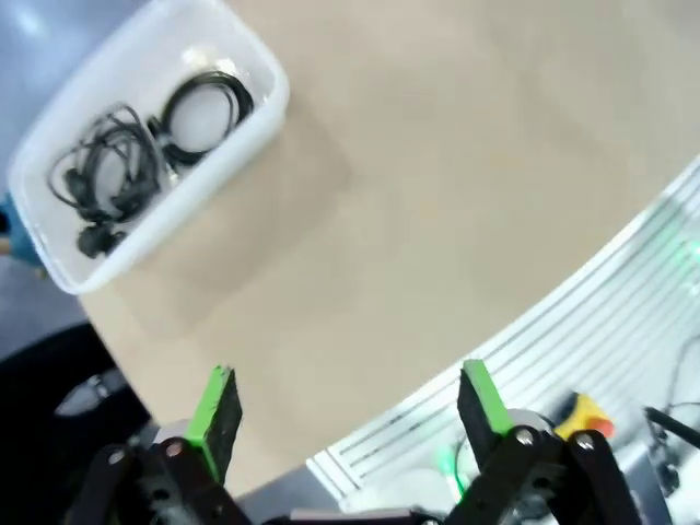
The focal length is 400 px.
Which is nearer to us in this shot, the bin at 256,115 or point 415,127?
Closer: the bin at 256,115
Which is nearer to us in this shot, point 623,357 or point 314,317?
Closer: point 314,317
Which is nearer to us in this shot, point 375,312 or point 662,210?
Closer: point 375,312
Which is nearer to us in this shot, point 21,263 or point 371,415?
Closer: point 371,415
